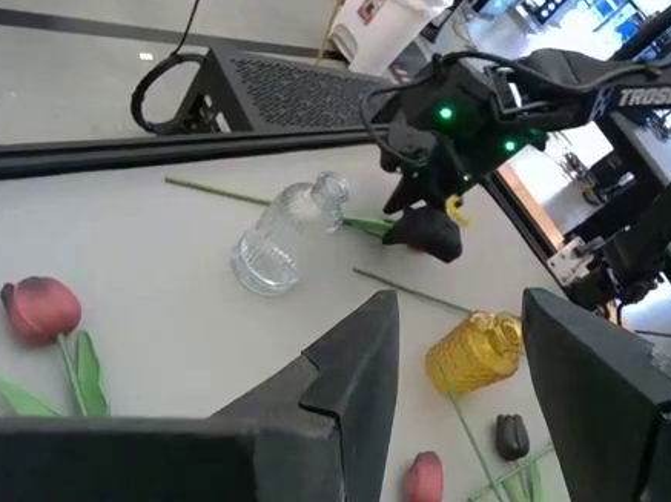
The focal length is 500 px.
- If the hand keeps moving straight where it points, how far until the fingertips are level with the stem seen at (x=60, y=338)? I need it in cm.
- The stem seen at (x=60, y=338) lies ahead of the gripper tips, along the gripper axis, by 17.5 centimetres.
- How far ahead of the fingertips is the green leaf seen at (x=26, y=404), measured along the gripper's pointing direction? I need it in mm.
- Projected onto the approach axis, the distance from the fingertips to the green leaf seen at (x=26, y=404) comes to 139 millimetres.
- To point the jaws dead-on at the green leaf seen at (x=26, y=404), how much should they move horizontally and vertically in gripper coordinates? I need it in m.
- To center the green leaf seen at (x=26, y=404) on the tool axis, the gripper moves 0.236 metres to the left and 0.139 metres down.
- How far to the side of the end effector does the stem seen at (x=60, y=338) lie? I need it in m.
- Relative to the jaws, the side-to-side position of the stem seen at (x=60, y=338) is 0.235 metres to the left.
